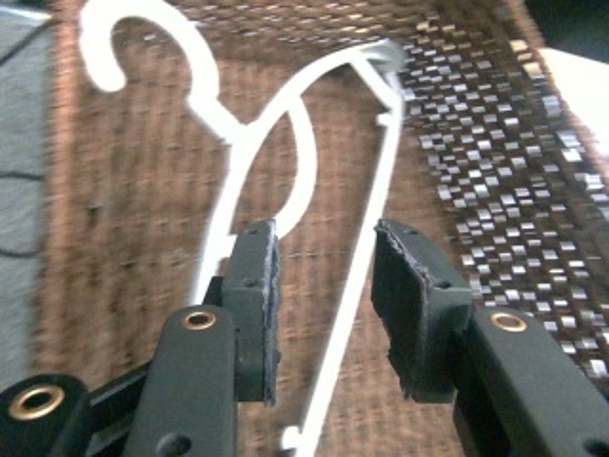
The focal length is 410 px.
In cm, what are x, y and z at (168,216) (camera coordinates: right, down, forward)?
(-8.0, -0.7, 24.0)

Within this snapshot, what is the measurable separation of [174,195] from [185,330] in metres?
0.19

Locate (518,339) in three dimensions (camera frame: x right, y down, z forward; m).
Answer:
(0.034, 0.018, 0.066)

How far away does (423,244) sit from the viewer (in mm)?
92

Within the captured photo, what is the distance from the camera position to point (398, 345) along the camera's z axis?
0.289 ft

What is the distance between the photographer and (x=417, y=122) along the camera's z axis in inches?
14.14

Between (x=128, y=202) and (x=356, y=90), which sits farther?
(x=356, y=90)

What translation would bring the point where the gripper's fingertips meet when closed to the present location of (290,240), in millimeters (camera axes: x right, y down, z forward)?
(-15, 0, 152)

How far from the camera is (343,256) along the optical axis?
0.28 metres

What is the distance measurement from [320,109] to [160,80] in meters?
0.12

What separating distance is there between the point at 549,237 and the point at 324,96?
0.19 metres

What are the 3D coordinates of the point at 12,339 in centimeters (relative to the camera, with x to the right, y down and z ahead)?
(-53.1, 20.2, 72.8)

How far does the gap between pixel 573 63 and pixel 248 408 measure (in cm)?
68.6

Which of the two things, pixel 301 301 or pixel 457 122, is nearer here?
pixel 301 301

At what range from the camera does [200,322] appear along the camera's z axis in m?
0.07

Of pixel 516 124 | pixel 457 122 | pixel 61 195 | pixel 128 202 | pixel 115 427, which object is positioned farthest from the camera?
pixel 457 122

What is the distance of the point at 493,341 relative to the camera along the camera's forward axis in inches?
2.59

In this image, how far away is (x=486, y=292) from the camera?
295 mm

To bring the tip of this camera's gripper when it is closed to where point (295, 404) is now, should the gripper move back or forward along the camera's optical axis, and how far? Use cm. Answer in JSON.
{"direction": "forward", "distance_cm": 10.9}

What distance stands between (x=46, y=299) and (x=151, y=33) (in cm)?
25.5

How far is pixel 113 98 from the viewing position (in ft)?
0.85

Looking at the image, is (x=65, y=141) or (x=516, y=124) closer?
(x=65, y=141)

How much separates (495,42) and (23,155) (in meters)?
0.95

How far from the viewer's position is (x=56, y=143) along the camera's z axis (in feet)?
0.39

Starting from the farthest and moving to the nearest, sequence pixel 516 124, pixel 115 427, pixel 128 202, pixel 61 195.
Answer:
pixel 516 124, pixel 128 202, pixel 61 195, pixel 115 427

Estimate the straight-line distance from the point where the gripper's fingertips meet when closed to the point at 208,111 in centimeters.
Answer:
12.3

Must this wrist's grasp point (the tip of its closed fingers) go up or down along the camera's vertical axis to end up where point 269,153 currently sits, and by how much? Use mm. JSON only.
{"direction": "up", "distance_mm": 60}
